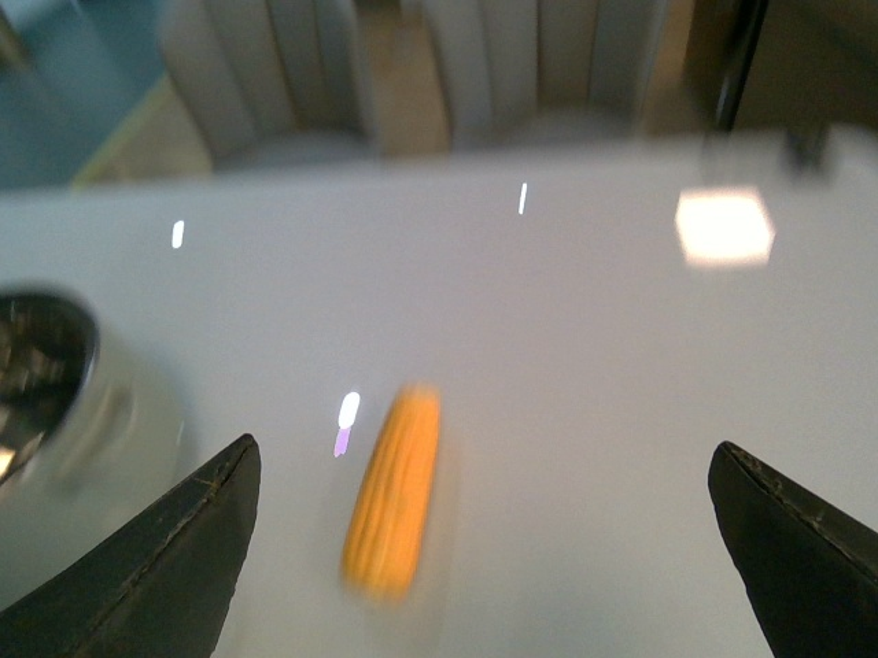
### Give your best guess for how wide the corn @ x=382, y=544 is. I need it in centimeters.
4.8 centimeters.

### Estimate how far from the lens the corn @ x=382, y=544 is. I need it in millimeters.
349 millimeters.

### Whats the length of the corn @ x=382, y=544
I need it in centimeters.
15.5 centimeters.

